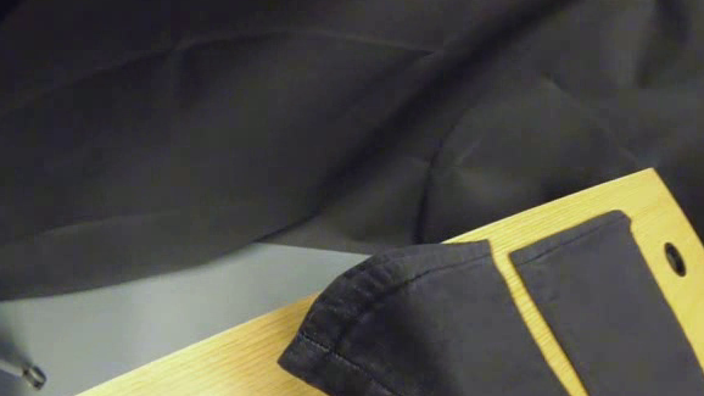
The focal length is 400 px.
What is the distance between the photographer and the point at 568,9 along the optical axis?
52.0cm

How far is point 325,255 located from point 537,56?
32.76 inches

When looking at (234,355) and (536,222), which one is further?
(536,222)

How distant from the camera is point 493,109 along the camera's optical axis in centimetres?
71.9

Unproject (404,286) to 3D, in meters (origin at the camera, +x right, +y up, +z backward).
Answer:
(0.029, -0.056, -0.208)

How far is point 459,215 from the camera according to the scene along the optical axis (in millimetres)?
920

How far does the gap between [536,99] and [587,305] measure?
542 millimetres

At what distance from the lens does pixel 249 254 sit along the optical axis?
108.0 cm

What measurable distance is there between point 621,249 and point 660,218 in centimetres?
18.5

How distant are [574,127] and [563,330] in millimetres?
550

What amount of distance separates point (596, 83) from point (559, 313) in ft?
1.808

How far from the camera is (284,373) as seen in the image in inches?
7.10

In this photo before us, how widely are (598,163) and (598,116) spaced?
4.15 inches

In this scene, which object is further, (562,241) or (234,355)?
(562,241)

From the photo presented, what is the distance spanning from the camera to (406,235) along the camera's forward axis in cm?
112.5

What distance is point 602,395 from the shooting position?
21.4 cm

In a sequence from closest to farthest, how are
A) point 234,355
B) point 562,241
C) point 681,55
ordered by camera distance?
point 234,355 < point 562,241 < point 681,55

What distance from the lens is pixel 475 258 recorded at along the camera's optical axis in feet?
0.822

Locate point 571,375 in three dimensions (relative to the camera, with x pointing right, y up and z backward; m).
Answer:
(0.155, -0.145, -0.220)

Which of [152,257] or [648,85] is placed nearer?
[648,85]

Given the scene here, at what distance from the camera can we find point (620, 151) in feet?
1.873

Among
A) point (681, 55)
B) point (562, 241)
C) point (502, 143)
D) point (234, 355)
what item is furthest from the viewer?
point (502, 143)

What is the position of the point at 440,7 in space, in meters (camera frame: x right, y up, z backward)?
(0.093, 0.309, -0.483)
